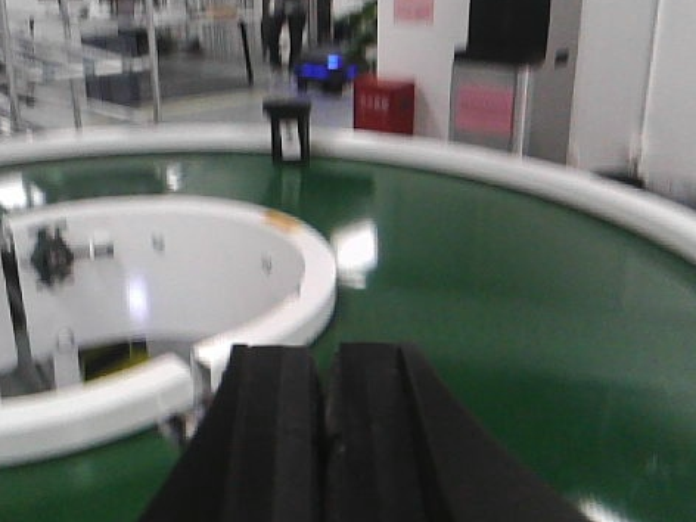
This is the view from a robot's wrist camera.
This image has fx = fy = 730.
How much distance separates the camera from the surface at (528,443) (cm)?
Approx. 65.5 cm.

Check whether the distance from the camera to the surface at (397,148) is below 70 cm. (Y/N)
N.

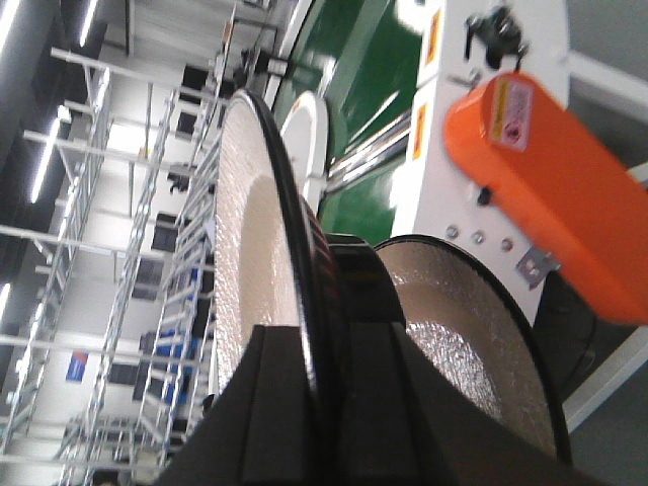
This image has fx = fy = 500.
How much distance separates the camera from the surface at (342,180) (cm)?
Approx. 137.4 cm.

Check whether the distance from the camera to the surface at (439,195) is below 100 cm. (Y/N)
Y.

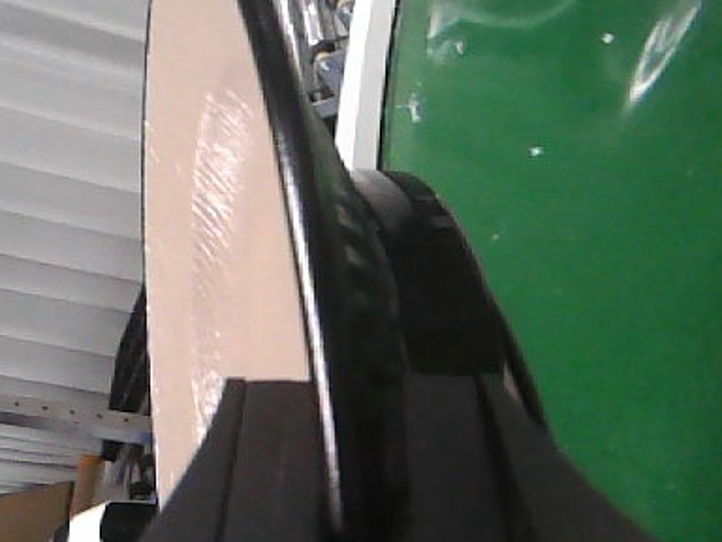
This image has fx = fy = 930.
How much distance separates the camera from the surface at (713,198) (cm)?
Approx. 52.8 cm.

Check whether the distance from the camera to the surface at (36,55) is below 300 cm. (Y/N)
Y.

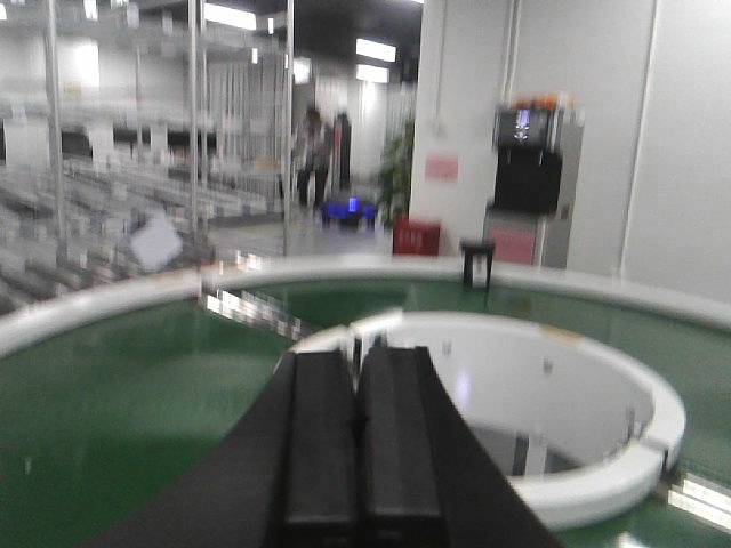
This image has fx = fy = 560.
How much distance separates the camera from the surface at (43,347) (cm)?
Approx. 102.5 cm.

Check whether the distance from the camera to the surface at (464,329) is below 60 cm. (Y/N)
N.

